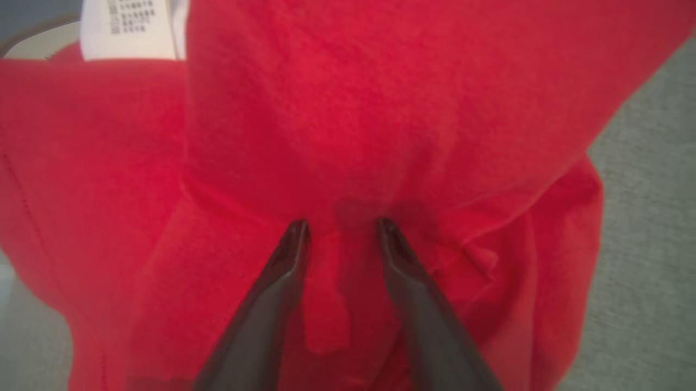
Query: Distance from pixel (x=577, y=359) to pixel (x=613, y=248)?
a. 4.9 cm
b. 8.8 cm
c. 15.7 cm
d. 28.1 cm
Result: a.
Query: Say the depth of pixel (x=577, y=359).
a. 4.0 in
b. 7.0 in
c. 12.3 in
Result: a.
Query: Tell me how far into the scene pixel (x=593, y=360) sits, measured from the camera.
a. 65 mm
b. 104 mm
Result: b.
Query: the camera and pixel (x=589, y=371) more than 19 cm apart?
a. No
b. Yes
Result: a.
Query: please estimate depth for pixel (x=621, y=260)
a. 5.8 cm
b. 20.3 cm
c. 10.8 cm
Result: c.
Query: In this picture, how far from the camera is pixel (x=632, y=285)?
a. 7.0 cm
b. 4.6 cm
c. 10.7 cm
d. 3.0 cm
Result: c.
